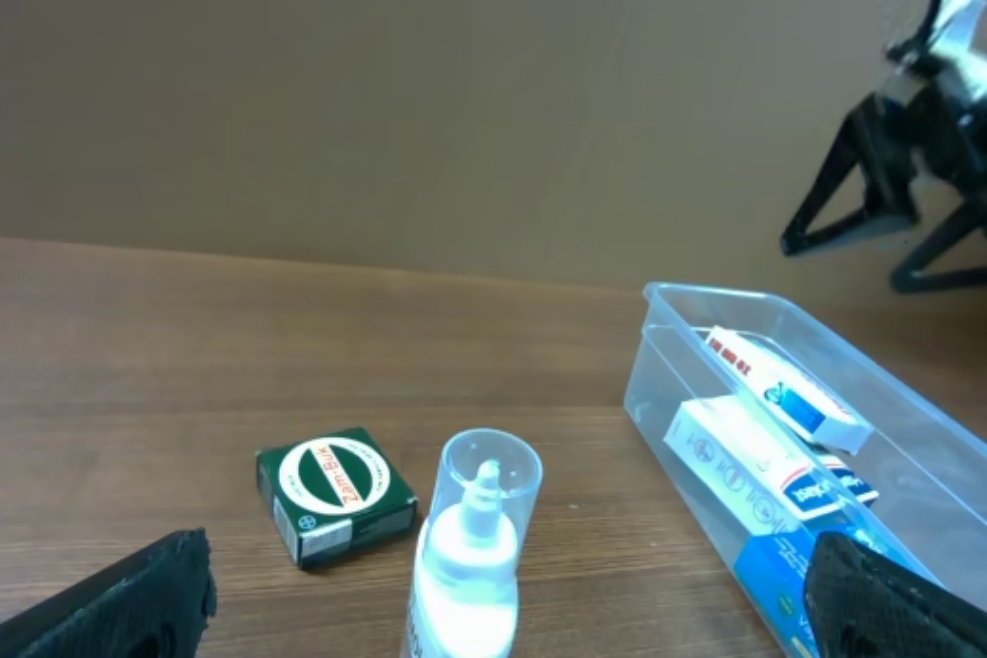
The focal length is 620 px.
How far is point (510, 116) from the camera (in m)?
0.567
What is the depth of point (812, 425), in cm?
38.9
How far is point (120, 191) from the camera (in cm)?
52.0
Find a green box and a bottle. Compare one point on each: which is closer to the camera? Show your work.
Green box: pixel (341, 501), depth ~ 30.8 cm
Bottle: pixel (463, 611), depth ~ 17.9 cm
Compare the depths: 17.9 < 30.8
Closer: bottle
